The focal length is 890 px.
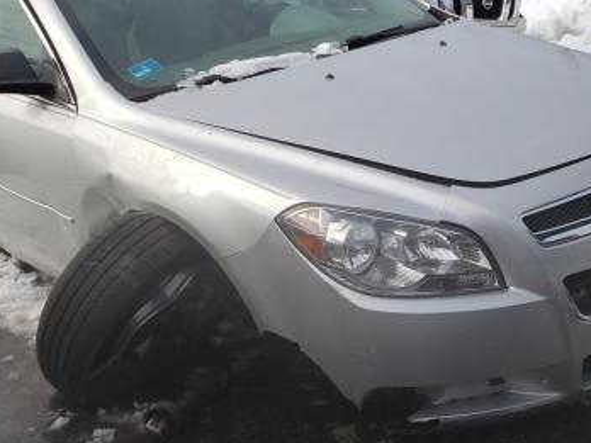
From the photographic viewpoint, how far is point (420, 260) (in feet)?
7.50

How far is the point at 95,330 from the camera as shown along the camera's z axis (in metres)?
2.78

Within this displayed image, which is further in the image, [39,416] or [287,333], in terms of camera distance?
[39,416]

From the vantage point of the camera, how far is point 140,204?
2804mm

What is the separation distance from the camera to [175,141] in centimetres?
272

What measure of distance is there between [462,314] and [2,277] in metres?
2.66

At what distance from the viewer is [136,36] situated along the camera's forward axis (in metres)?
3.27

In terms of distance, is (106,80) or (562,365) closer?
(562,365)

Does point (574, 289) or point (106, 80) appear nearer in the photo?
point (574, 289)

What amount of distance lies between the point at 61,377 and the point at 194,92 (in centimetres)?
105

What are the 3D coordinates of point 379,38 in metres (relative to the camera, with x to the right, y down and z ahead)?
(0.33, -0.72, 3.53)

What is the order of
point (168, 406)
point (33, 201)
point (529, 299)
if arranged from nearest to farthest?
point (529, 299), point (168, 406), point (33, 201)

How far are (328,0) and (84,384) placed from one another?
192cm

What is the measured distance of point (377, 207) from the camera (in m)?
2.30

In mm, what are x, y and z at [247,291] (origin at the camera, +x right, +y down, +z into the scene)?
(-137, 197, 2496)

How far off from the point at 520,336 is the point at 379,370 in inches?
14.6

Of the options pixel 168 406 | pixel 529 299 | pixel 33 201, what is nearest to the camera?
pixel 529 299

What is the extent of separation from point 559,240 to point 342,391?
702mm

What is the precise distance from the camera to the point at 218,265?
2.64 metres

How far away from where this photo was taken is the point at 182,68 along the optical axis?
3.15m

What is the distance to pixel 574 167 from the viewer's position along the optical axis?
7.92 feet

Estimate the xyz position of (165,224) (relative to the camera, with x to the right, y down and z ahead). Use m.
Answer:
(-0.40, 0.01, 2.75)

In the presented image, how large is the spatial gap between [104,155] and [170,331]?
24.7 inches
